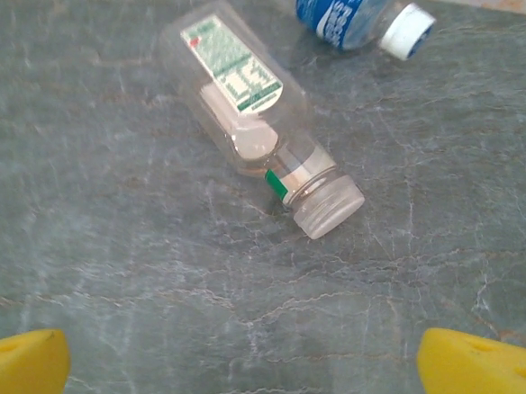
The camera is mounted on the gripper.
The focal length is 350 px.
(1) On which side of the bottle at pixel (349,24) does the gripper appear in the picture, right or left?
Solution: left
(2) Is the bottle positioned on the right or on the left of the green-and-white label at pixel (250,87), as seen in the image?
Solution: right
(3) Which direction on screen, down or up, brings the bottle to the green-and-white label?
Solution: down
